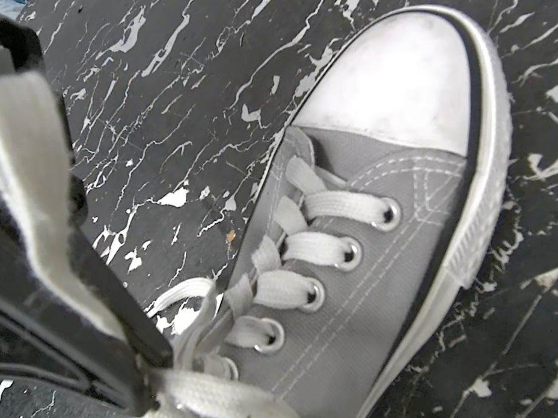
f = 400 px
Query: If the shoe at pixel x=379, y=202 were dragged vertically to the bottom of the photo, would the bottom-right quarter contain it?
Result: yes
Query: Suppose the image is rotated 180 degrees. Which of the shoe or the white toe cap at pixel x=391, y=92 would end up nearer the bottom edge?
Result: the white toe cap
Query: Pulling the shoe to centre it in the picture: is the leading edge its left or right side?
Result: left
